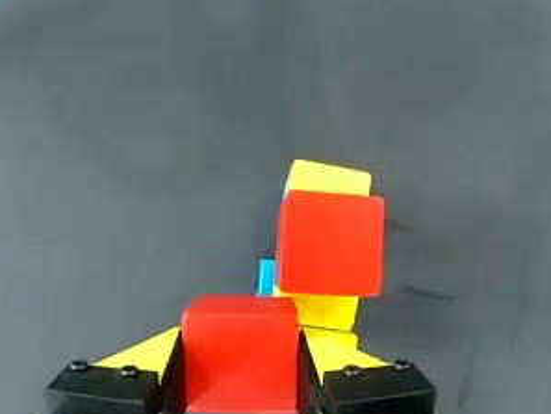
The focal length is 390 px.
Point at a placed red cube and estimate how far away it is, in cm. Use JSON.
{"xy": [327, 232], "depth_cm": 11.0}
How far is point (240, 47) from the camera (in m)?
0.25
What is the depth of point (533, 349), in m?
0.21
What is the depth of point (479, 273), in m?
0.22
